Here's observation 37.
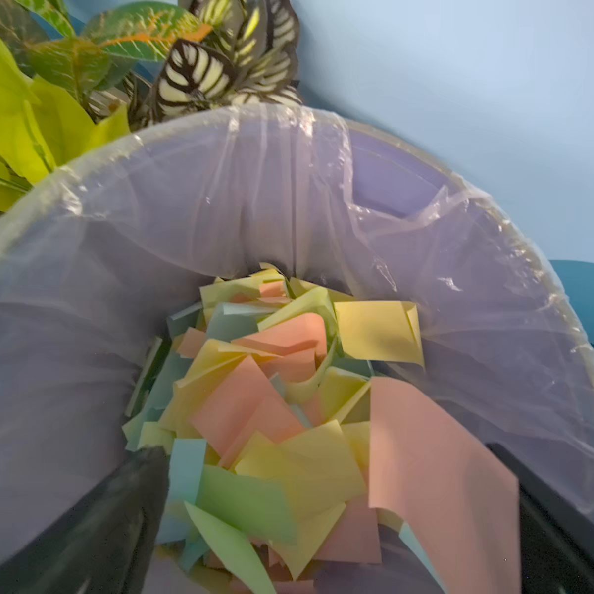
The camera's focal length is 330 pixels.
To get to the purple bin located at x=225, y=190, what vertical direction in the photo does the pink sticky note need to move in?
Up

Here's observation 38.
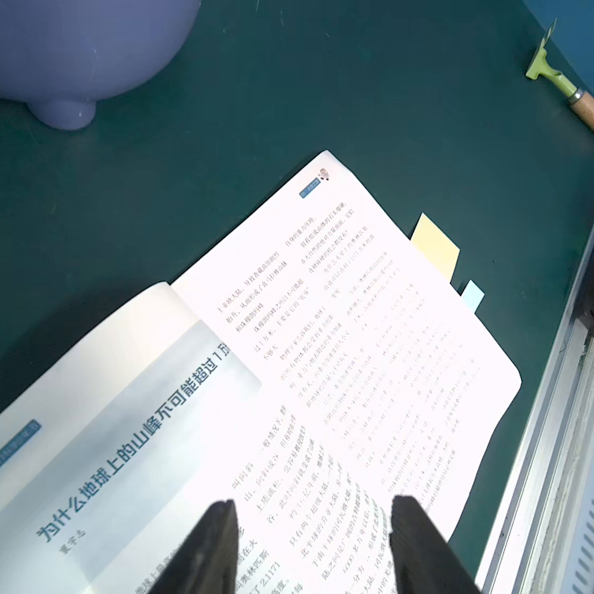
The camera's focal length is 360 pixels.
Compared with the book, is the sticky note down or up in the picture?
Up

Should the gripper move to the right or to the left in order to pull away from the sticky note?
Left

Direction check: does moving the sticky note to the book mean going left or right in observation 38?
Left

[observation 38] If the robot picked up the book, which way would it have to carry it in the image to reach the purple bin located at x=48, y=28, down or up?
Up

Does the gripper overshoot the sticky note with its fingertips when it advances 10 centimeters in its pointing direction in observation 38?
No

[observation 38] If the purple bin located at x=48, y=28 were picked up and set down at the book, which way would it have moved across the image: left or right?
Right

